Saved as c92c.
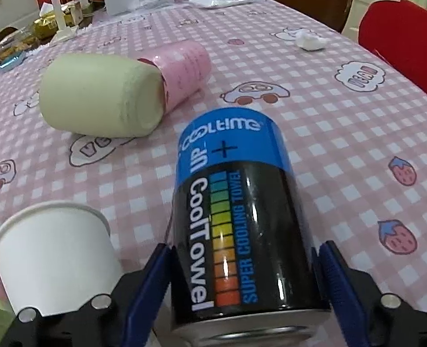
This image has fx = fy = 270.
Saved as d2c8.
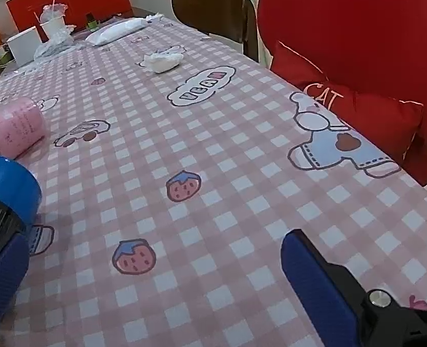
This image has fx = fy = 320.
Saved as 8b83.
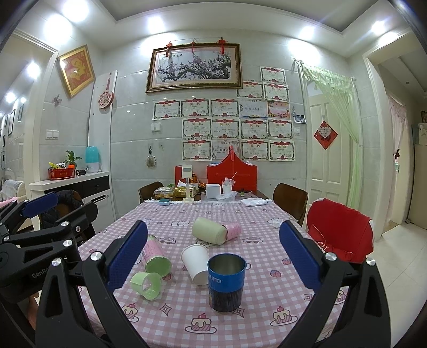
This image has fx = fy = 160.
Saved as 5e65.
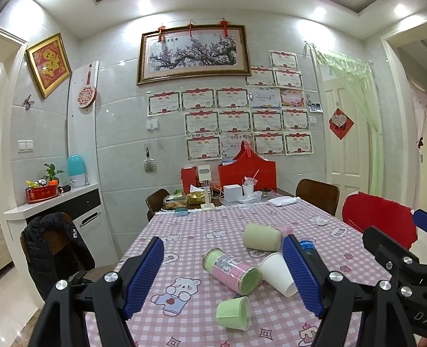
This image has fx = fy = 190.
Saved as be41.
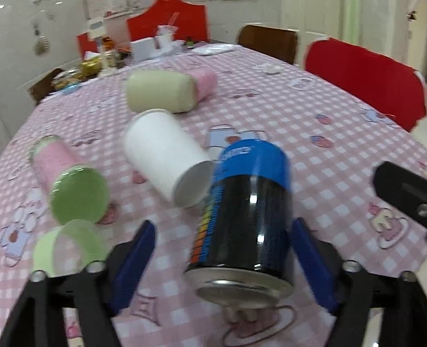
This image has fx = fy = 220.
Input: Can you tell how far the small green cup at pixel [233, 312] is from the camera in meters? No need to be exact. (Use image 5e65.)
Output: about 0.24 m
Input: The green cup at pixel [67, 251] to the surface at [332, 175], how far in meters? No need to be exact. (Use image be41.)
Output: about 0.26 m
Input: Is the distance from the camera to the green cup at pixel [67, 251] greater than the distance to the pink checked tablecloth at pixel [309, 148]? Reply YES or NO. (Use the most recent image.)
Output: NO
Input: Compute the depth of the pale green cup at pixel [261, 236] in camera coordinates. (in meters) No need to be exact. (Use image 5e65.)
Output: about 0.50 m
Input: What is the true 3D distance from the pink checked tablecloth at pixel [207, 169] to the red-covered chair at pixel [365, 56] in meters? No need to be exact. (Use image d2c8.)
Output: about 0.33 m
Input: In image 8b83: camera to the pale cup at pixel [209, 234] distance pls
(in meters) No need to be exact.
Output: about 0.50 m
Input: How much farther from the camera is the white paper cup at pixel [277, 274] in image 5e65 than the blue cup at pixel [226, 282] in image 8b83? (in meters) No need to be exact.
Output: 0.10 m
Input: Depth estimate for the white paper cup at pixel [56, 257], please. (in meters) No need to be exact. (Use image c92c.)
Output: about 0.10 m
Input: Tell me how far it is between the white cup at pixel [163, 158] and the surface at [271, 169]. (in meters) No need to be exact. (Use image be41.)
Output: about 0.09 m
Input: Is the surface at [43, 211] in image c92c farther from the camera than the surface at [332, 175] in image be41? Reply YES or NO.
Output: NO
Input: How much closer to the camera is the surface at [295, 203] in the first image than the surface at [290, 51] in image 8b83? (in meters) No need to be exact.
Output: 1.24 m
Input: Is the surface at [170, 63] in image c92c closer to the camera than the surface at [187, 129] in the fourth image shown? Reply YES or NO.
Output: YES
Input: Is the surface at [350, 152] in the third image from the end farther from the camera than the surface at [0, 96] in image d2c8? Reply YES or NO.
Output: YES
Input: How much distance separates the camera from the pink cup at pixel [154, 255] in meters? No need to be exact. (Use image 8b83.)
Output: about 0.33 m
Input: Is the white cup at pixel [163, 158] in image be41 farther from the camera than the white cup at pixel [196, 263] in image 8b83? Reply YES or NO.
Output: NO
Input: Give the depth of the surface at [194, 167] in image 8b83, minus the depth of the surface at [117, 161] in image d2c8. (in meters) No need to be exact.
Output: 1.25 m
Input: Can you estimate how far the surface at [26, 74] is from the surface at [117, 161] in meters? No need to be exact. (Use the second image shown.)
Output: about 0.55 m
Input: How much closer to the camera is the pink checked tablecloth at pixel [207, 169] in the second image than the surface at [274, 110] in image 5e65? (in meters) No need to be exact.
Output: 1.24 m
